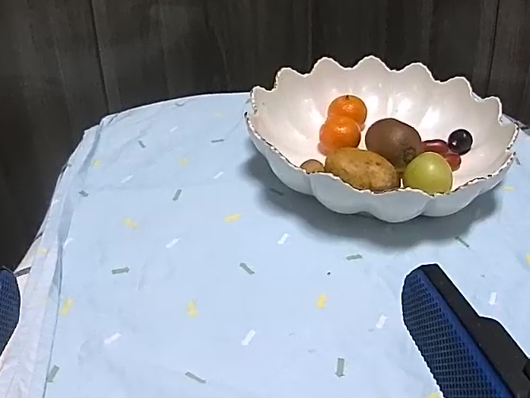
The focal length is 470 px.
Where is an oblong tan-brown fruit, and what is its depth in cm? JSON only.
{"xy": [361, 168], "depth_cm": 40.9}
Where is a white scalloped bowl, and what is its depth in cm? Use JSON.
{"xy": [285, 116], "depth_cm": 52.6}
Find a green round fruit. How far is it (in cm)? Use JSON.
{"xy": [429, 171], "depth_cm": 38.1}
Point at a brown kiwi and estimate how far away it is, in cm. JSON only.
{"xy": [387, 137], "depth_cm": 43.2}
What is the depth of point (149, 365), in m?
0.281
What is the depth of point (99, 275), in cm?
36.0
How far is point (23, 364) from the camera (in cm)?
27.5
